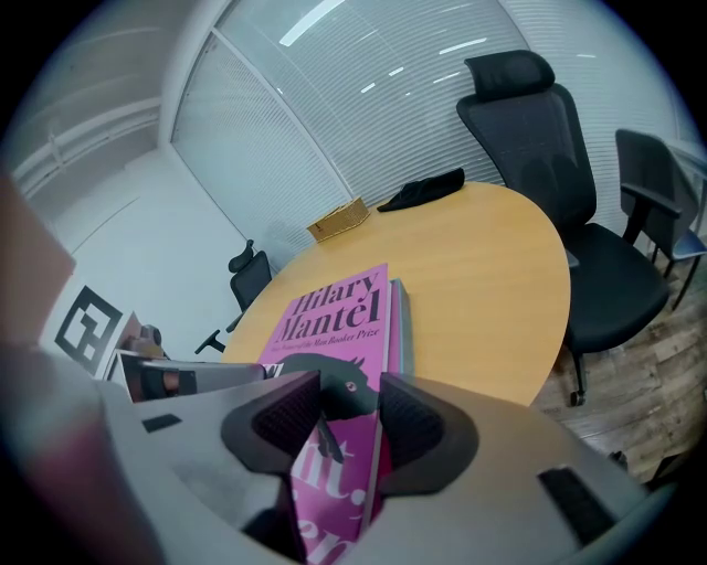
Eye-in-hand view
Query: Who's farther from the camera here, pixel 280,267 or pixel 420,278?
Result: Pixel 280,267.
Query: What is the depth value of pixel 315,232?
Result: 77.4cm.
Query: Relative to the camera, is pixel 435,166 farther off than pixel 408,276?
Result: Yes.
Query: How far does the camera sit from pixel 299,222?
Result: 103.7cm.
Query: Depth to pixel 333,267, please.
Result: 43.9cm.
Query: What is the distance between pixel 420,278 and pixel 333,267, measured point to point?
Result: 26.4cm.
